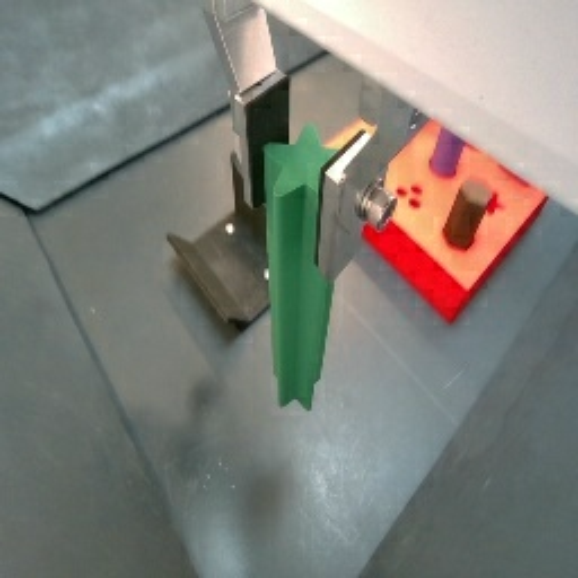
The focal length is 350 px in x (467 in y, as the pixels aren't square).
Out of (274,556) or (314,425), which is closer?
(274,556)

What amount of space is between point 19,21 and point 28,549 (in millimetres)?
508

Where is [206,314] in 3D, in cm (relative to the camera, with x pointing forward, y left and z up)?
(40.6, 8.7, -2.3)

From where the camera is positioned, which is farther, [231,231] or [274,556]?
[231,231]

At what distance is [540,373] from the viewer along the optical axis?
13.14 inches

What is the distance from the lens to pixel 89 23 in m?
0.506

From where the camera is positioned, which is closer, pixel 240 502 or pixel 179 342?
pixel 240 502

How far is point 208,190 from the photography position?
0.505 meters

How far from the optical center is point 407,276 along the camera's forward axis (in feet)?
1.409

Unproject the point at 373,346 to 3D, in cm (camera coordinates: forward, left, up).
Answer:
(39.1, -10.1, -4.8)

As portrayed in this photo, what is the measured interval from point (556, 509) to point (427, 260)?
210 mm

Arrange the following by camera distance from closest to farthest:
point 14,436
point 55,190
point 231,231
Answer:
point 14,436 → point 231,231 → point 55,190

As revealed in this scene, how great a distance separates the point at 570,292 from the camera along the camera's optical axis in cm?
39.7

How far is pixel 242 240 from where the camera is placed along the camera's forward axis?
0.451 metres

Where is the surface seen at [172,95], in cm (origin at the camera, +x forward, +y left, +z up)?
(55.6, 17.4, 23.0)

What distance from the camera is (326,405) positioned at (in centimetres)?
35.8

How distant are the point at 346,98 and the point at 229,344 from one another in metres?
0.419

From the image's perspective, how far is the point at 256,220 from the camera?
44.0cm

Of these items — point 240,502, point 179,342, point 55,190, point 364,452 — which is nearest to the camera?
point 240,502

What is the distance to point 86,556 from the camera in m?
0.242

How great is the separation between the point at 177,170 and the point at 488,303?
17.41 inches

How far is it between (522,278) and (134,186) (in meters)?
0.530
